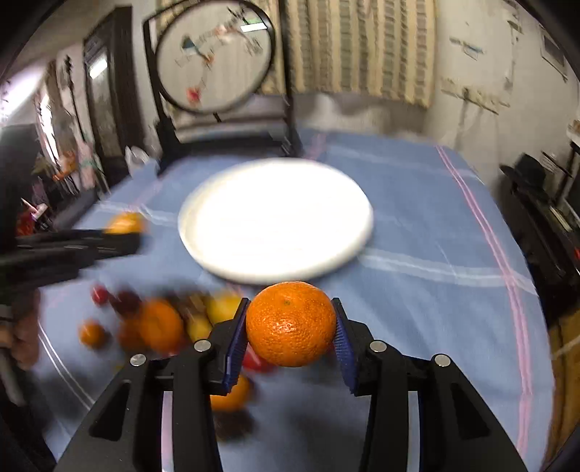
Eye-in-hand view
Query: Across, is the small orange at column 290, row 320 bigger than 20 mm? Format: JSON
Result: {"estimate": true}
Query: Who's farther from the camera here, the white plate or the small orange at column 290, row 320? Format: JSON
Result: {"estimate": "white plate"}
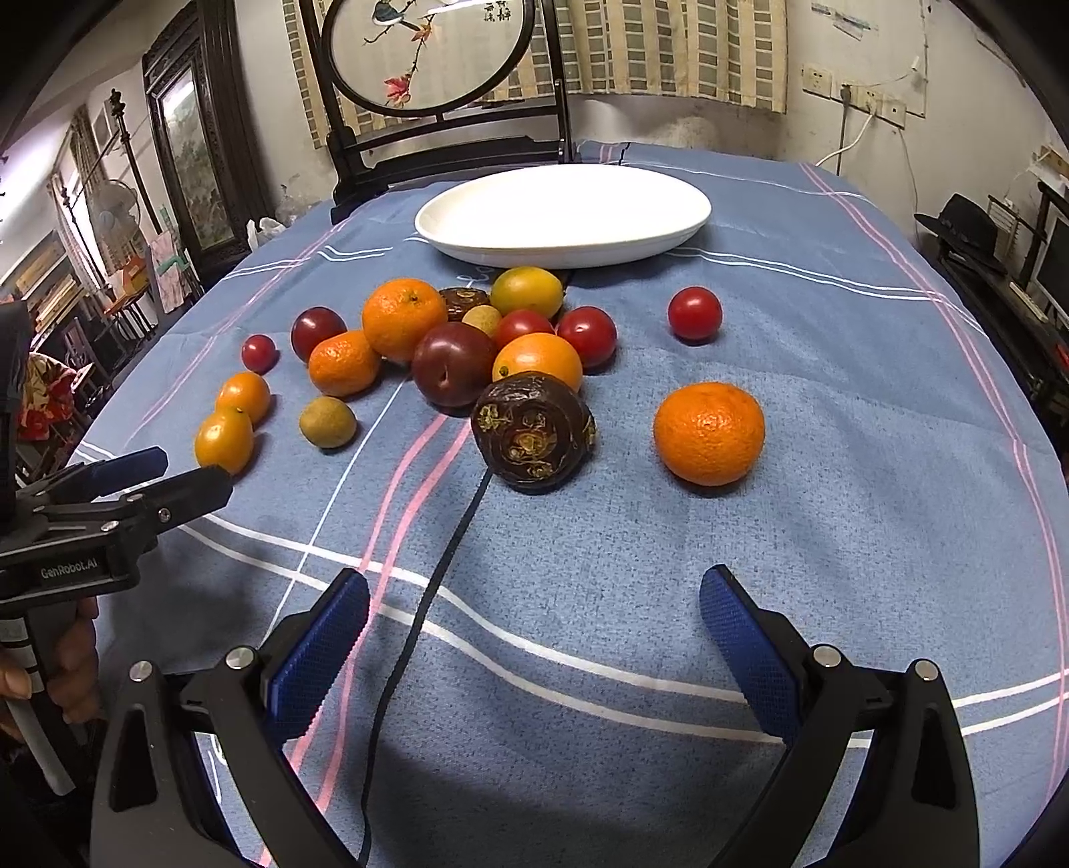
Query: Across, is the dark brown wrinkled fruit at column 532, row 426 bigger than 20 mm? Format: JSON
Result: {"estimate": true}
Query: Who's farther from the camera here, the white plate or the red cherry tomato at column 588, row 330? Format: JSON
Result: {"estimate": "white plate"}
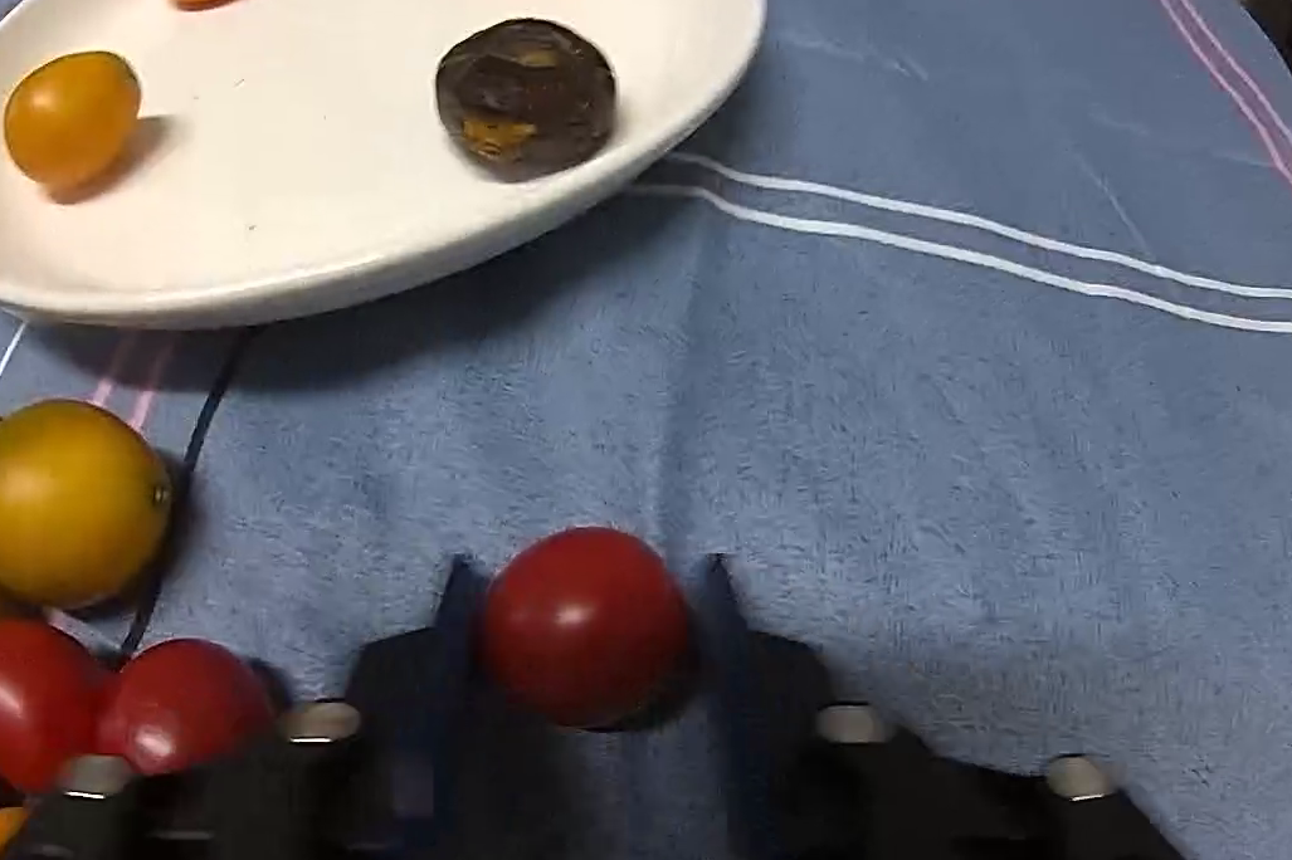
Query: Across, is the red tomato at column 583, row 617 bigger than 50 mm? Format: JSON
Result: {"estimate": false}
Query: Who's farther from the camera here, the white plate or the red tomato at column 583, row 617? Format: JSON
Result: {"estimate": "white plate"}
